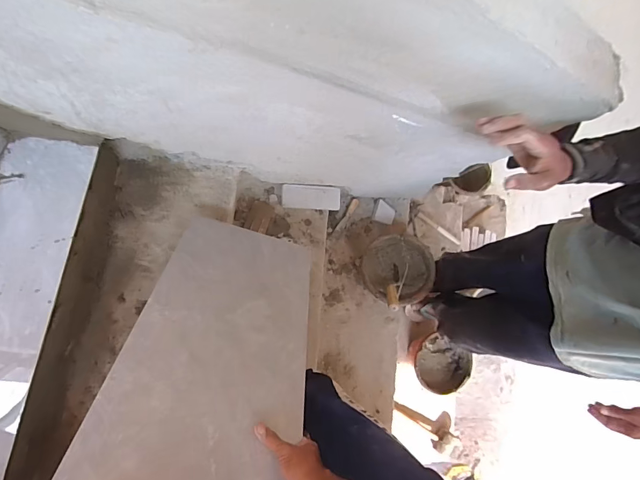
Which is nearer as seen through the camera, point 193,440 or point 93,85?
point 93,85

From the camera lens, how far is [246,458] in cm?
57.1

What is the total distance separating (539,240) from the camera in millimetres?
981

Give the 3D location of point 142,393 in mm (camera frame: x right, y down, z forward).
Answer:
(-289, 248, 562)

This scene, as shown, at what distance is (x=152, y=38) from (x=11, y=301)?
0.603m

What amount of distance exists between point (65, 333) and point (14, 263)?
23.3 centimetres

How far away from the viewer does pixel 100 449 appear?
49.3 cm

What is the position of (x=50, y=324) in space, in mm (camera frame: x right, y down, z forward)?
(-555, 173, 694)

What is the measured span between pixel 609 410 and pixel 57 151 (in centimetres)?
131.9

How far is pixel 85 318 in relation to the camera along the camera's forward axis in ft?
2.920

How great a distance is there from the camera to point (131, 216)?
3.116 ft

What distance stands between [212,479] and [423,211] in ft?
4.411

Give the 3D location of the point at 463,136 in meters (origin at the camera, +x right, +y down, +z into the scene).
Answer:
(0.268, -0.197, 0.734)

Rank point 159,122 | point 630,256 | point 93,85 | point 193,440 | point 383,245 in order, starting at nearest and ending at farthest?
point 93,85
point 193,440
point 159,122
point 630,256
point 383,245

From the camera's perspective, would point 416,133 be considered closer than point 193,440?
No

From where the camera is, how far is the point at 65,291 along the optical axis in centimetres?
75.1

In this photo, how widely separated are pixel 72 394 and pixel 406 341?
1.235 m

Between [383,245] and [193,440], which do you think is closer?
[193,440]

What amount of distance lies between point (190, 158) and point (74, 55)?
497 mm

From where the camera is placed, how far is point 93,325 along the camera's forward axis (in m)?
0.912

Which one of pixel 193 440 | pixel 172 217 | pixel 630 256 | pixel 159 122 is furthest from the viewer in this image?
pixel 172 217

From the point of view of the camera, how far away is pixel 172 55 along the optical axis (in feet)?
1.458

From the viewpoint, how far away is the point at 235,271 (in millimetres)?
813
